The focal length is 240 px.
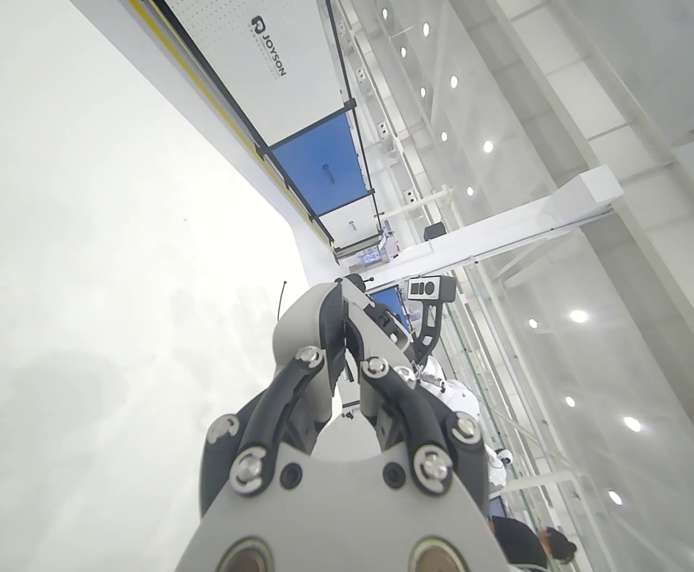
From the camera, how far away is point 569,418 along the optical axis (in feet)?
11.10

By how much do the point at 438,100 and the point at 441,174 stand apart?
1103 millimetres

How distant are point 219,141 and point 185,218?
4.672 feet

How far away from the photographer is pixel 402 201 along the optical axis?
433.2 centimetres

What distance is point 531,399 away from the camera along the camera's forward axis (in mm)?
3930

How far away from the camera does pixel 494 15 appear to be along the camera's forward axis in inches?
114.83

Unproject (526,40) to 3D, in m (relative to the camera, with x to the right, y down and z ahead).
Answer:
(2.071, -2.746, 2.668)

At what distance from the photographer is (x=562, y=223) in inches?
99.81

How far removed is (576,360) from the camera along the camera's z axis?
3133 millimetres

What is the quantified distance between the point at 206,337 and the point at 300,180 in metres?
2.08

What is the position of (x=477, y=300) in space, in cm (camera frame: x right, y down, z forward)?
(258.1, 22.3, 449.2)

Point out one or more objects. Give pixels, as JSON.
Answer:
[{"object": "thin black zip tie", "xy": [281, 301]}]

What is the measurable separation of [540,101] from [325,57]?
2.91 m

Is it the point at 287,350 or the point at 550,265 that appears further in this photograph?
the point at 550,265

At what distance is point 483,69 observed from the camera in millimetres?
3148

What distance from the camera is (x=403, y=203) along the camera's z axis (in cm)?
433.1

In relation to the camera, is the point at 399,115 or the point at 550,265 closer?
the point at 550,265

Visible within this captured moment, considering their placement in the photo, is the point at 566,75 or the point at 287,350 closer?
the point at 287,350
